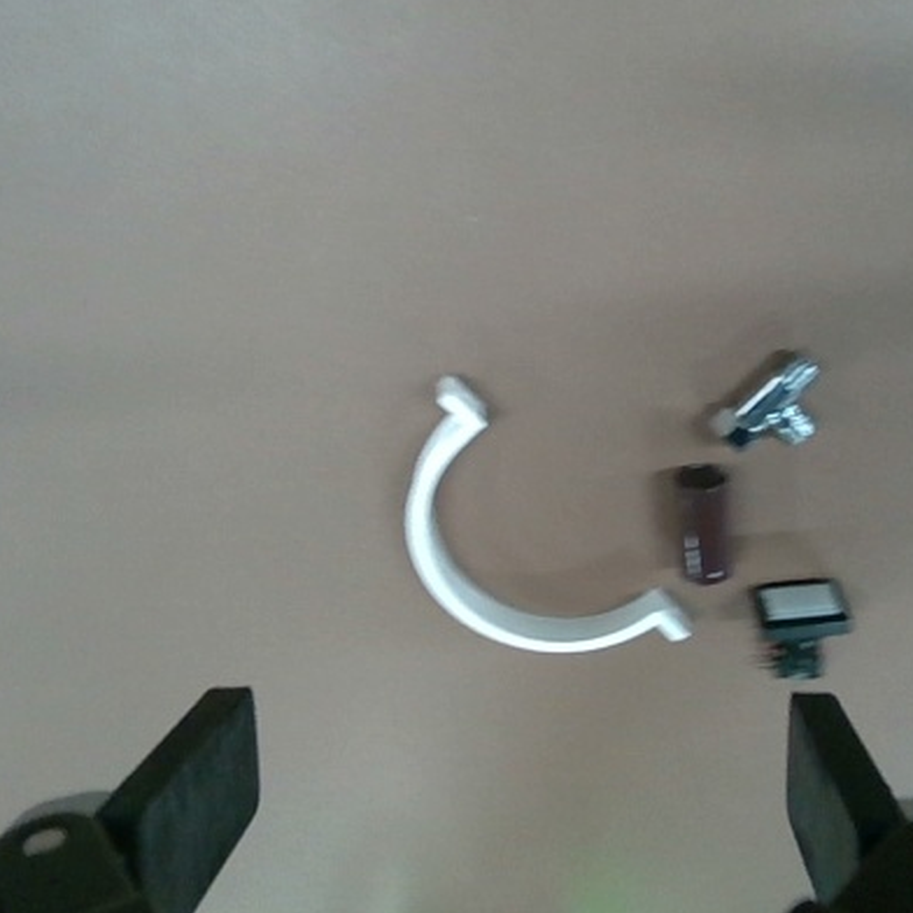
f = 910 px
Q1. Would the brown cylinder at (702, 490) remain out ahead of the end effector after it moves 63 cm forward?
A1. no

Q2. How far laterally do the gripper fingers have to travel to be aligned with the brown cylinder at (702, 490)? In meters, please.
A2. Estimate: 0.075 m right.

